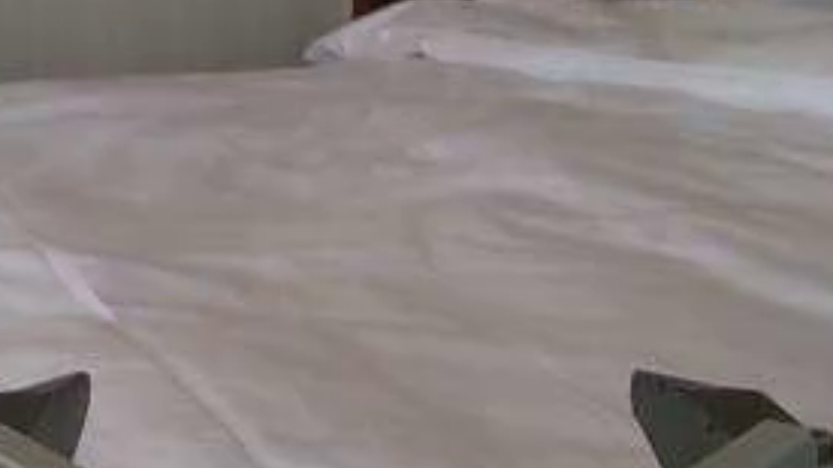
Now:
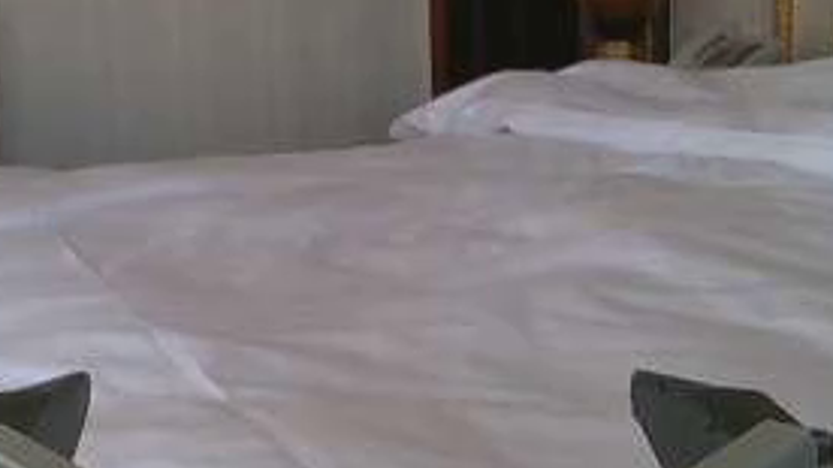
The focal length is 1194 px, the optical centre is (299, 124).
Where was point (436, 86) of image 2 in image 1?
[356, 9]
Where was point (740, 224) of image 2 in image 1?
[645, 152]
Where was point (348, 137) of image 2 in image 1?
[266, 60]
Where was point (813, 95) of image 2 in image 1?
[723, 26]
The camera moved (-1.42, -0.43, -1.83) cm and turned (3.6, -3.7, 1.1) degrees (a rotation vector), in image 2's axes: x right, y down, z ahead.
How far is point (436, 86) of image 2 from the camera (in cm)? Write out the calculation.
In image 1: (356, 9)
Lens distortion: small
Without the rotation = (356, 9) rotated by (-3.6, 3.7, -1.1) degrees = (432, 82)
Disparity in x = 432 − 436 = -4 px, too small to triangulate
Depth ≈ 401.5 cm
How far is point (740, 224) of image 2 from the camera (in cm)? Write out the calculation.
In image 1: (645, 152)
Lens distortion: small
Without the rotation = (645, 152) rotated by (-3.6, 3.7, -1.1) degrees = (733, 221)
Disparity in x = 733 − 740 = -7 px, too small to triangulate
Depth ≈ 104.3 cm
